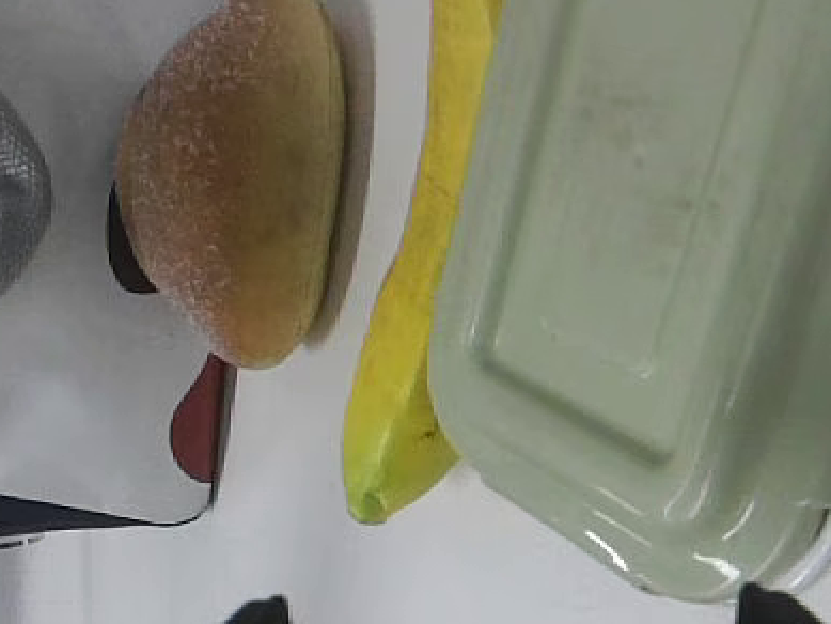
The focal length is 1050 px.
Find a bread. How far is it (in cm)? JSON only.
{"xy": [231, 139], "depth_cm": 30.4}
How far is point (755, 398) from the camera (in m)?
0.165
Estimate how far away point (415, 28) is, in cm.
31.3
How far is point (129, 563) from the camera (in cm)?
48.0
